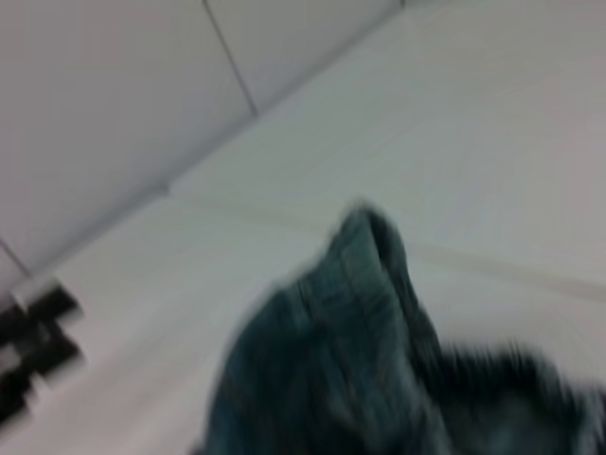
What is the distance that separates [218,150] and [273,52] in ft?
0.58

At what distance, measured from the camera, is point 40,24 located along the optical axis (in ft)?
2.14

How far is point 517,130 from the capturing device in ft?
1.88

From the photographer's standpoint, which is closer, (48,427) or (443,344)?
(443,344)

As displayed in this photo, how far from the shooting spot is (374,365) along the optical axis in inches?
10.29

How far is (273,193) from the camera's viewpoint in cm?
65.2

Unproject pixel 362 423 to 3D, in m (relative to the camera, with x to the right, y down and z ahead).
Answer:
(0.024, 0.088, 0.263)

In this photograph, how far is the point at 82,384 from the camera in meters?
0.49

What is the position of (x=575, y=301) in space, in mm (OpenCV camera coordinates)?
(173, 47, 376)

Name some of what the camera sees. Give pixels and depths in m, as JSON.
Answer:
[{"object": "wall", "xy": [114, 104], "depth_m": 0.730}, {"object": "lifted denim", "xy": [360, 379], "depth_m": 0.264}]

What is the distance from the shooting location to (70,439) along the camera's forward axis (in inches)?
17.47

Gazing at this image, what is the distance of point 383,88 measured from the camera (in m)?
0.78

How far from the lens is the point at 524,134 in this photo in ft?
1.84

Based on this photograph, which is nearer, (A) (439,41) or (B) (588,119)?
(B) (588,119)

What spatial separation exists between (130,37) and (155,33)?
0.04 metres

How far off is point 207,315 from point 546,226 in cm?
29.1

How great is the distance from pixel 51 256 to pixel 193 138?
0.24 meters
